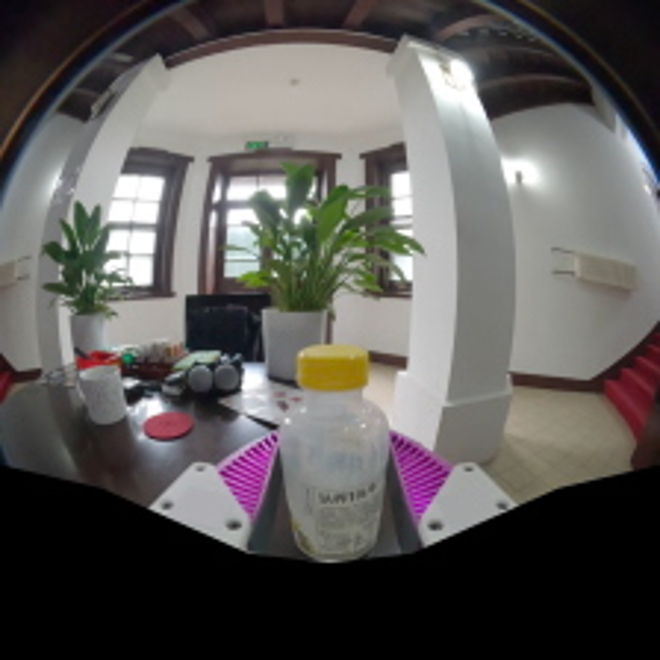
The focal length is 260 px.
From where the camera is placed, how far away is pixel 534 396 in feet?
6.367

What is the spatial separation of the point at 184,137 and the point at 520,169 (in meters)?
4.425

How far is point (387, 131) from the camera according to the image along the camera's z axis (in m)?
2.740

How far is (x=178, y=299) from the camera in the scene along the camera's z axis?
9.935 ft

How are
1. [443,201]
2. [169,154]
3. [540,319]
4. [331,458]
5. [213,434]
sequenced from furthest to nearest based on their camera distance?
[169,154]
[540,319]
[443,201]
[213,434]
[331,458]

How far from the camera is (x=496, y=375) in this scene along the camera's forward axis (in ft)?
3.604

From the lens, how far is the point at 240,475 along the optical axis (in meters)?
0.093

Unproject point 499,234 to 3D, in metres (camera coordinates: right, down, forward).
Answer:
(0.813, -0.457, 0.983)

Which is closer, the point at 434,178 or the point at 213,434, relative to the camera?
the point at 213,434

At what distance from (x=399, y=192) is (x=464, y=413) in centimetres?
303.9

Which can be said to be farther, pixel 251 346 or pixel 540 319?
pixel 540 319

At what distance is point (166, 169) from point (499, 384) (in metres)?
4.414

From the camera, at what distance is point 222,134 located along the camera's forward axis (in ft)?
8.650

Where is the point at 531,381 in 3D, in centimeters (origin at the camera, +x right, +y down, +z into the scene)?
(222.8, 58.2, 215.0)

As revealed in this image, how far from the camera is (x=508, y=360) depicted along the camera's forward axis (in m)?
1.100

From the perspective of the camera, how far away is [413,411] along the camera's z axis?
1319mm

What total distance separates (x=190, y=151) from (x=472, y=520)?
4.283 metres

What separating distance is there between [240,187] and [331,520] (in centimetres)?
410.4

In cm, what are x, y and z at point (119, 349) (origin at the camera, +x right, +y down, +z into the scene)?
(-62.1, 5.9, 56.0)

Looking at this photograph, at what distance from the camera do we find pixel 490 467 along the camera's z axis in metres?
1.096

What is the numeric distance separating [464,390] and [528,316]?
186.1cm

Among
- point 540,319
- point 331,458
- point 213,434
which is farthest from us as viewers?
point 540,319

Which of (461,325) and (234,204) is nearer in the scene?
(461,325)
